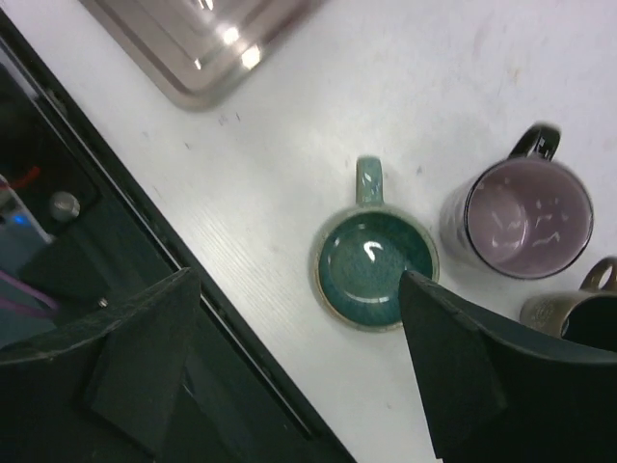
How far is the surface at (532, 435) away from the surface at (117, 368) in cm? Just about 8.5 centimeters.
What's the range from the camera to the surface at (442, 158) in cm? Maybe 35.5 centimeters.
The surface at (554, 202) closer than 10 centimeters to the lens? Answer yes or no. No
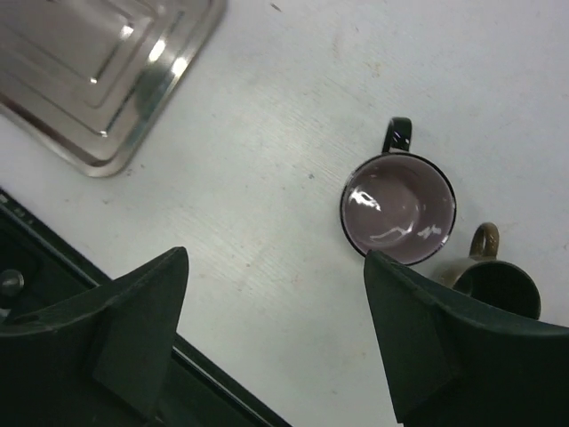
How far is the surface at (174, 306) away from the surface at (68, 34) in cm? Just about 40.8 centimeters.
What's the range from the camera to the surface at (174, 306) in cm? Maybe 13.2 centimeters.
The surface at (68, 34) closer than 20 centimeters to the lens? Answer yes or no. No
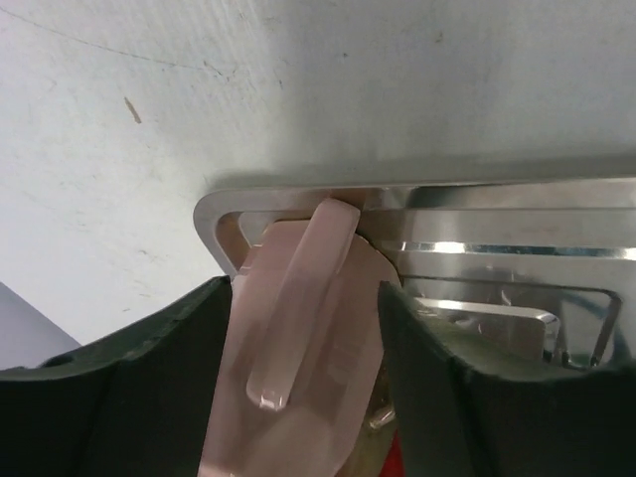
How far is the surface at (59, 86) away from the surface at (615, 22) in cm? Just about 20.9 centimeters.
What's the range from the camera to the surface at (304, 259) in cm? Maybe 14.1 centimeters.
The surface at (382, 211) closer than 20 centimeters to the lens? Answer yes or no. Yes
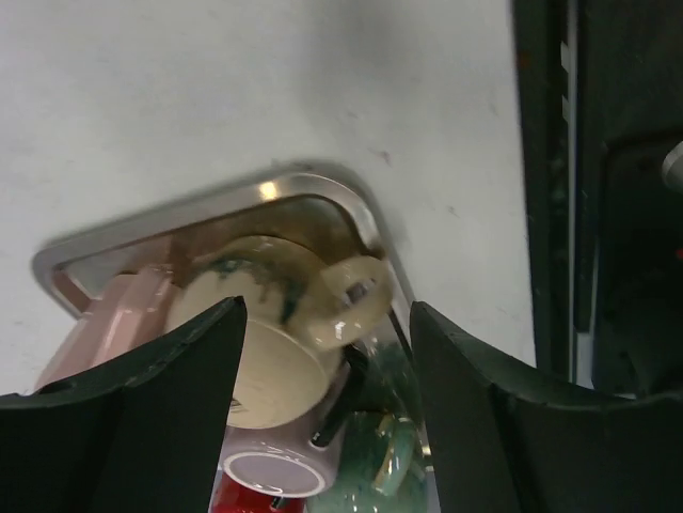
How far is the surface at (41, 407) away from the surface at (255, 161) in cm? Just about 18.7 centimeters.
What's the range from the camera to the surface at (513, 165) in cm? Maybe 20.6 centimeters.
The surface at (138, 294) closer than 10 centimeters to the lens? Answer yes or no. No
